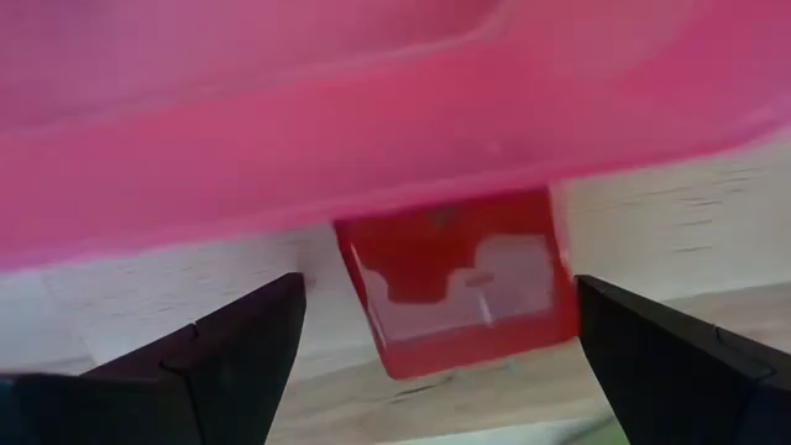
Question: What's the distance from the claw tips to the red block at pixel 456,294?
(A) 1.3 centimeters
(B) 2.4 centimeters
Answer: B

